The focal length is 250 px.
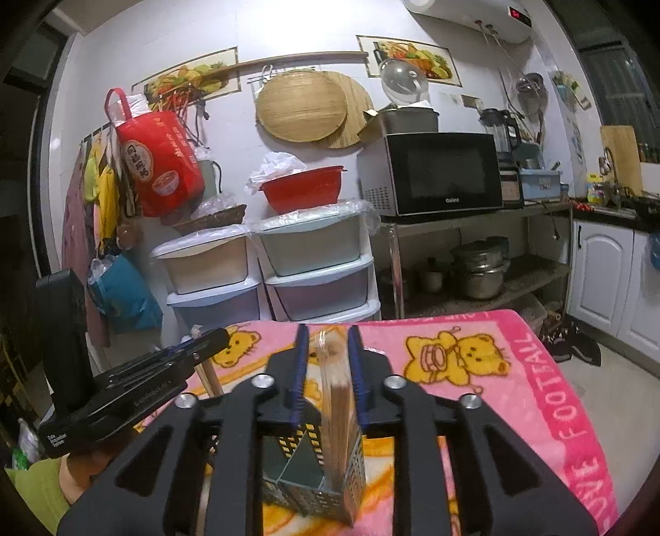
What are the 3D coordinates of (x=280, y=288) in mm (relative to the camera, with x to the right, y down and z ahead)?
(-148, 55, 788)

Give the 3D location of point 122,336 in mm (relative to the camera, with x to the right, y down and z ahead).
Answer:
(-1040, 332, 939)

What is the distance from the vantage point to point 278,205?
2.572ft

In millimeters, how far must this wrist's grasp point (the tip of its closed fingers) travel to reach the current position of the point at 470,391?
350

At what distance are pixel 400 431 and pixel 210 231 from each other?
75.9cm

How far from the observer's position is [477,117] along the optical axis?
1.05 m

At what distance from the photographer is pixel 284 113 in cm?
89.6

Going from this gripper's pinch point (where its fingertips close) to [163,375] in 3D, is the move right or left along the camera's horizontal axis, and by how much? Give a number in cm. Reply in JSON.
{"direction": "left", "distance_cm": 9.7}

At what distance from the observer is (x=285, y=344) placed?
0.61 metres

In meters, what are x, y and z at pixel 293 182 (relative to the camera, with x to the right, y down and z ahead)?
(-0.099, -0.258, 0.706)

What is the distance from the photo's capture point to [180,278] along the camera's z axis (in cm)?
73.4

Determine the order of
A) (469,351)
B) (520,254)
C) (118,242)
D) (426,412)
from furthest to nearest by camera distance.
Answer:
(520,254) → (118,242) → (469,351) → (426,412)

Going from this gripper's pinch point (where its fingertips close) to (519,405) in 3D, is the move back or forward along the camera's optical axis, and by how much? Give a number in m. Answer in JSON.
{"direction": "forward", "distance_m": 0.134}

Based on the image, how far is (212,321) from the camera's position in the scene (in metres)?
0.78

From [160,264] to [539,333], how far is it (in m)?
1.70

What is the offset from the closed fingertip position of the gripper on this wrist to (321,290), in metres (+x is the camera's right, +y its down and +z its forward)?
(-0.019, 0.024, 0.662)

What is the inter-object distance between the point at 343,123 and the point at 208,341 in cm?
104.6

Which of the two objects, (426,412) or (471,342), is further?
(471,342)

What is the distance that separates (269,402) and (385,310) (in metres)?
0.90

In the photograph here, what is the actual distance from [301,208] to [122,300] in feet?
2.69

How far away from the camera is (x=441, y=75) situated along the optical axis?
974mm

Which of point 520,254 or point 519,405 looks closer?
point 519,405

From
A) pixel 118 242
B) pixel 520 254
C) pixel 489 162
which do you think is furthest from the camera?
pixel 520 254

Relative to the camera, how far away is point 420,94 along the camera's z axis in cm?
90.2

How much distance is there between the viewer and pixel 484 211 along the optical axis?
29.30 inches

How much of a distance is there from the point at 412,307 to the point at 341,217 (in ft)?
1.64
